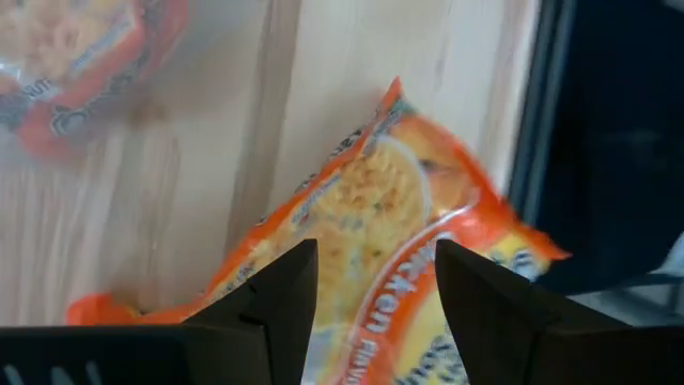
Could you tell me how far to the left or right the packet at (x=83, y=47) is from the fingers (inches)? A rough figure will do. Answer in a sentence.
The lateral shift required before the jaws line up with the packet at (x=83, y=47) is 5 in left.
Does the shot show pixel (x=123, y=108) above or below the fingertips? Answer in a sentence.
Pixel (x=123, y=108) appears above the fingertips in the shot.
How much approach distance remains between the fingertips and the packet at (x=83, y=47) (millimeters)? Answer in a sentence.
To be level with the packet at (x=83, y=47), the gripper must still advance 55 mm.
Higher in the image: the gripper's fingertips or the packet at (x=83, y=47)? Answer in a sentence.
In the image, the packet at (x=83, y=47) appears higher than the gripper's fingertips.
